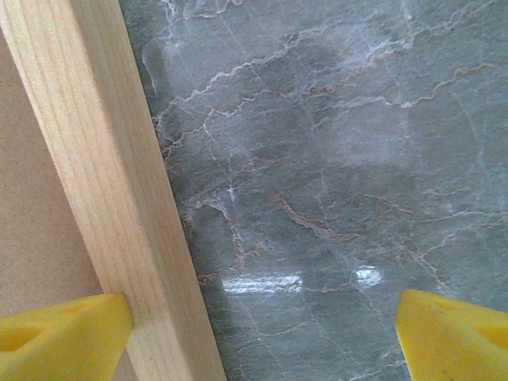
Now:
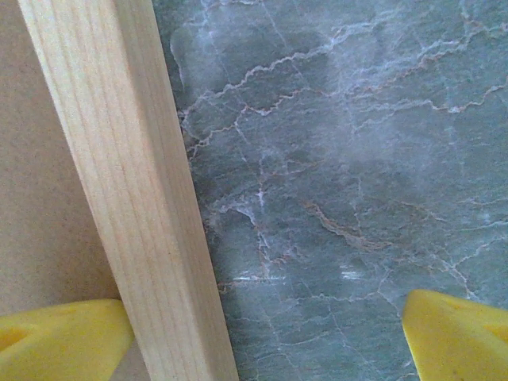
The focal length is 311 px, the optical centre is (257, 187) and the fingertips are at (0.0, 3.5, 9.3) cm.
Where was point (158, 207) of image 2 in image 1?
[127, 200]
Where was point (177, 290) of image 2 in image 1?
[148, 275]
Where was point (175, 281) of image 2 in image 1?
[145, 267]
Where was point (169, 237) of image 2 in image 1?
[138, 227]
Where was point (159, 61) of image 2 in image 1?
[130, 72]
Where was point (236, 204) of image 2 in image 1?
[209, 200]
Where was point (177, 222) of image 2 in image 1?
[147, 214]
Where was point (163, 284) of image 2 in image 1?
[135, 271]
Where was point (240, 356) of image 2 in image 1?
[224, 346]
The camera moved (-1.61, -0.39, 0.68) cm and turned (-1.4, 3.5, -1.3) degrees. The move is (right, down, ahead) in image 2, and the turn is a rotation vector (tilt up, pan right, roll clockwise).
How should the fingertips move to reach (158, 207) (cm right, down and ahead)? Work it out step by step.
Same point in image 1: (127, 200)
Lens distortion: small
Corrected for the turn = (127, 200) rotated by (1.4, -3.5, 1.3) degrees = (104, 189)
Shift in x = 104 − 158 = -54 px
Pixels from centre = 104 − 257 = -153 px
Depth = (focal length × move right − pixels from centre × move ahead) / shift = (311 × (-1.61) − (-153) × 0.68) / (-54) = (-500.71 − (-104.04)) / (-54) = -396.67 / (-54) = 7.3 cm
Right of the camera = (x − centre x) × depth / focal length = (158 − 257) × 7.3 / 311 = -2.3 cm
Down from the camera = (y − centre y) × depth / focal length = (207 − 187) × 7.3 / 311 = 0.5 cm
From the fingertips = (right, down, depth) − fingertips = (-2.3, 0.5, 7.3) − (0.0, 3.5, 9.3) = (-2.3, -3.0, -2.0) cm
Between the fingers? no
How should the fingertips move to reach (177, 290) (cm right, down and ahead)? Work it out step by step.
Same point in image 1: (148, 275)
Lens distortion: small
Corrected for the turn = (148, 275) rotated by (1.4, -3.5, 1.3) degrees = (125, 266)
Shift in x = 125 − 177 = -52 px
Pixels from centre = 125 − 257 = -132 px
Depth = (focal length × move right − pixels from centre × move ahead) / shift = (311 × (-1.61) − (-132) × 0.68) / (-52) = (-500.71 − (-89.76)) / (-52) = -410.95 / (-52) = 7.9 cm
Right of the camera = (x − centre x) × depth / focal length = (177 − 257) × 7.9 / 311 = -2.0 cm
Down from the camera = (y − centre y) × depth / focal length = (290 − 187) × 7.9 / 311 = 2.6 cm
From the fingertips = (right, down, depth) − fingertips = (-2.0, 2.6, 7.9) − (0.0, 3.5, 9.3) = (-2.0, -0.9, -1.4) cm
Between the fingers? maybe
